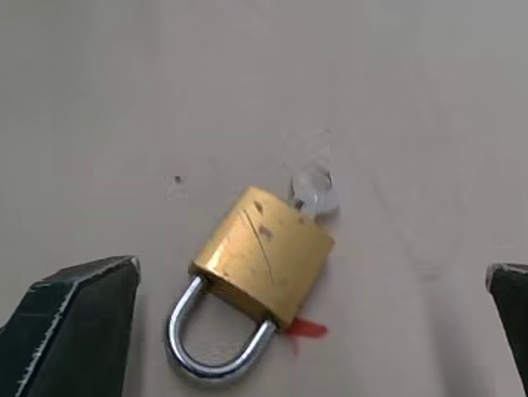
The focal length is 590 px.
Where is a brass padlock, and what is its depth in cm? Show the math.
Pixel: (261, 261)
Edges: (187, 374), (297, 209)
Span in pixels = √((297 − 187)² + (374 − 209)²) = 198 px
Physical span ≈ 4.0 cm
Depth = focal length × physical span / span in pixels = 590 × 4.0 / 198 = 11.9 cm
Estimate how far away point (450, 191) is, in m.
0.14
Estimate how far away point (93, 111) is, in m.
0.12
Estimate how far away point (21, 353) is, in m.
0.06
